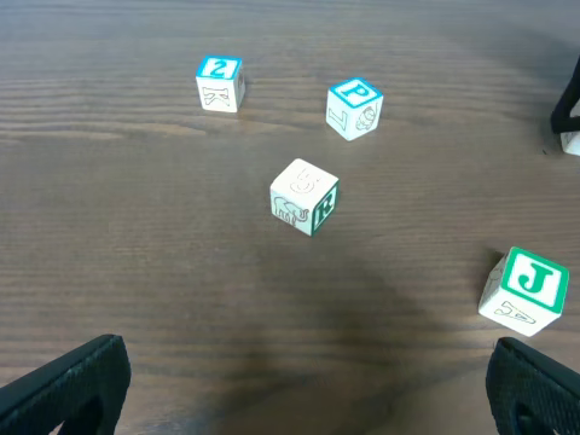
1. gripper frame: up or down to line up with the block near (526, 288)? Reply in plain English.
In the tool frame, pointing straight at the block near (526, 288) requires the gripper to move down.
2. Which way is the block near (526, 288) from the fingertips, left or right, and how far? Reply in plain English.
Measured sideways from the fingers, the position of the block near (526, 288) is 11.0 centimetres right.
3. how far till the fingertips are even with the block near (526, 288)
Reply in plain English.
The forward offset of the block near (526, 288) from the gripper's fingertips along the gripper's pointing direction is 8.8 centimetres.
